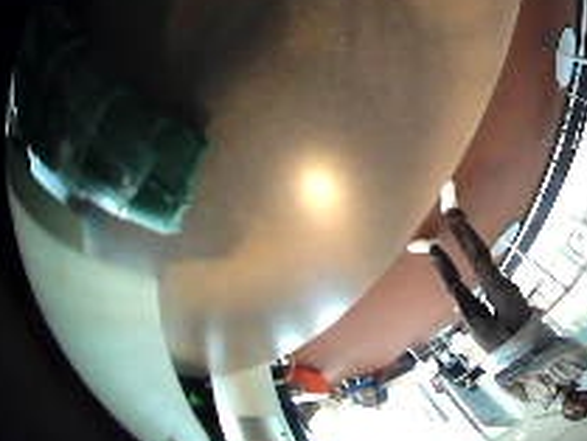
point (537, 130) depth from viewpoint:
2.7 ft
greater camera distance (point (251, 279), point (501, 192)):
point (501, 192)
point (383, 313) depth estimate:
6.1 ft
